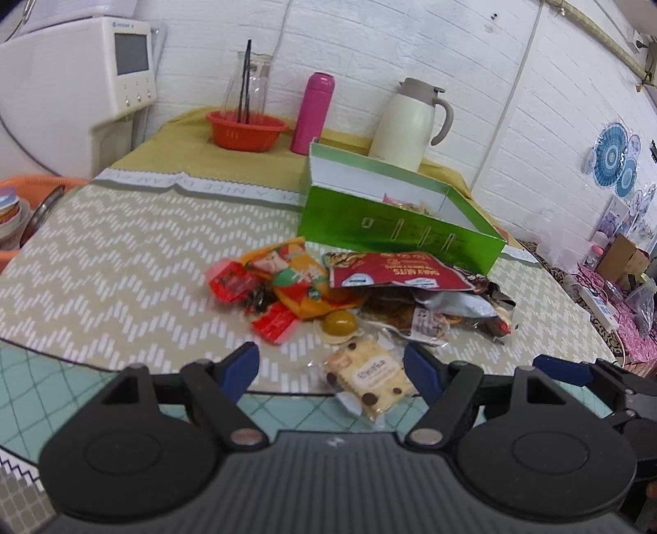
the spot at (x=264, y=18) z-depth: 51.1 centimeters.
straight-line distance the green box at (x=394, y=230) to the red nut bag at (x=394, y=273): 8.8 centimeters.
shallower of the green box at (x=394, y=230) and the cream jug at (x=411, y=123): The green box.
measured depth of the pink bottle at (x=312, y=113): 60.7 centimeters.
depth at the red nut bag at (x=394, y=273): 27.8 centimeters.
the chocolate-chip cookie pack at (x=372, y=380) depth (from camera): 20.1 centimeters.
Distance (the pink bottle at (x=312, y=113), the orange basket at (x=246, y=130)): 16.7 centimeters.
the orange basket at (x=246, y=130) or the spot at (x=420, y=323) nearer camera: The spot at (x=420, y=323).
